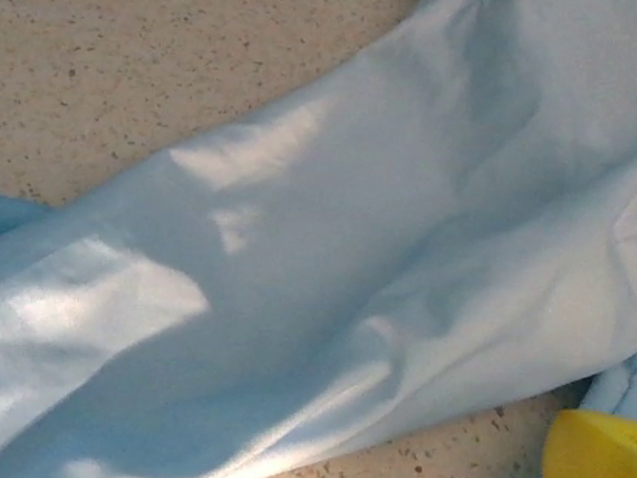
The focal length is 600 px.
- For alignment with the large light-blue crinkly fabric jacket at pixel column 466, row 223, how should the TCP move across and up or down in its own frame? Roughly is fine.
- 0.09 m to the right; 0.04 m down
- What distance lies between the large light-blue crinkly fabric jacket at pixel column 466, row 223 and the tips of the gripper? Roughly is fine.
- 0.19 m
